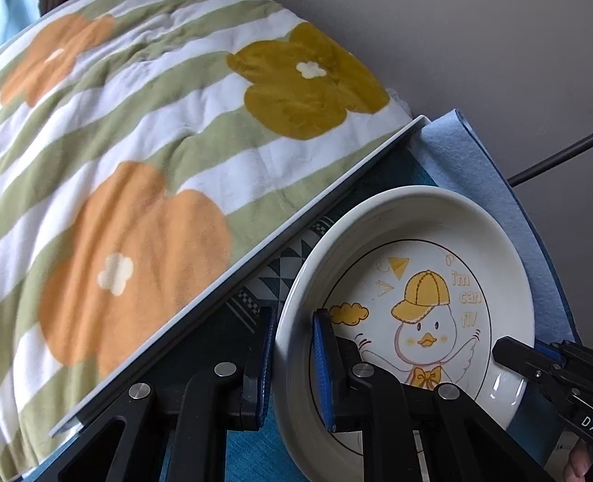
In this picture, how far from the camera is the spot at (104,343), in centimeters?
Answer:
Approximately 24.8 centimeters.
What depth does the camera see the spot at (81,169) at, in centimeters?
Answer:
Approximately 28.8 centimeters.
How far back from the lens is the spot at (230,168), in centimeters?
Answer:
Approximately 33.7 centimeters.
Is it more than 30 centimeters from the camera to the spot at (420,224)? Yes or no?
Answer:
No.
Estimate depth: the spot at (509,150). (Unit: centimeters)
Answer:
Approximately 42.7 centimeters.
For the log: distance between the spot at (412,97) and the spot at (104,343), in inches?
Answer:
Approximately 27.8 inches.
